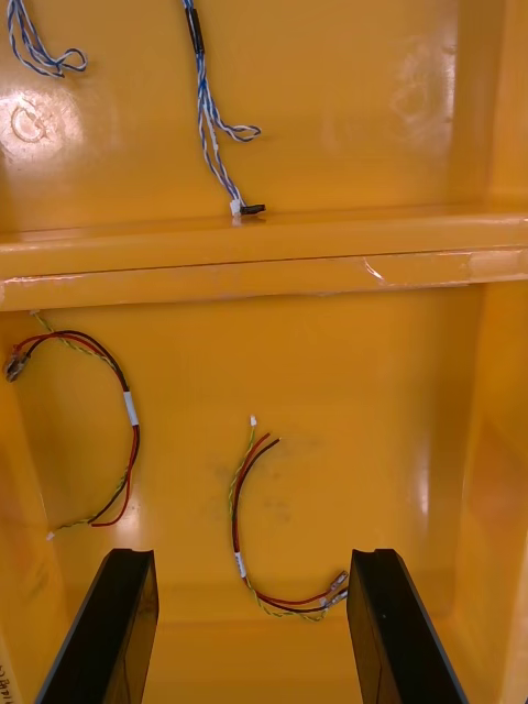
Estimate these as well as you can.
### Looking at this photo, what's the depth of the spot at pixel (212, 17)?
21.8 cm

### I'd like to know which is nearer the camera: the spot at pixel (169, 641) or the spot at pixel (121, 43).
the spot at pixel (121, 43)

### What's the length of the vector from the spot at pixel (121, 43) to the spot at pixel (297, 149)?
10.5 cm

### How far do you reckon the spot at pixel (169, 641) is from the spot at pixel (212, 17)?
41.4 cm

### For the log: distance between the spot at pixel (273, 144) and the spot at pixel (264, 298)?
8.6 cm

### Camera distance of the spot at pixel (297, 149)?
23.8 cm

